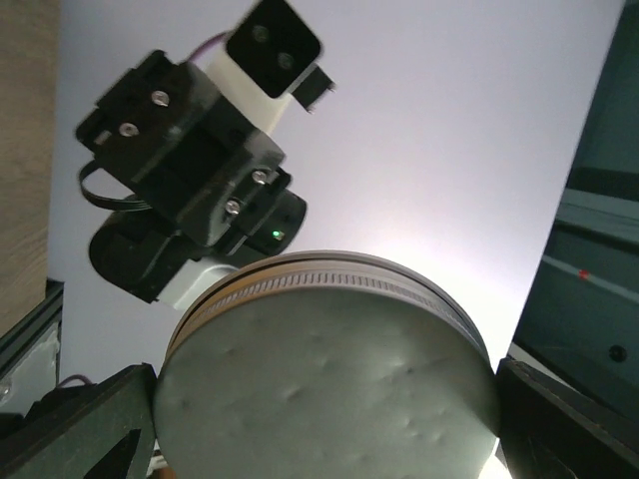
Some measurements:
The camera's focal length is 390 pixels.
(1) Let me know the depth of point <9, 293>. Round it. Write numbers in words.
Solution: Forty-nine centimetres
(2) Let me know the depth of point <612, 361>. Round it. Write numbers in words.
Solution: Two hundred seven centimetres
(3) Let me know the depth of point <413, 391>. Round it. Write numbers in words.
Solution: Eight centimetres
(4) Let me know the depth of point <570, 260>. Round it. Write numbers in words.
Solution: Two hundred thirty-six centimetres
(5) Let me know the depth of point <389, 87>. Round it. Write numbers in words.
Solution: Sixty-eight centimetres
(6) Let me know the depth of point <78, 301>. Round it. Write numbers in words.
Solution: Sixty-seven centimetres
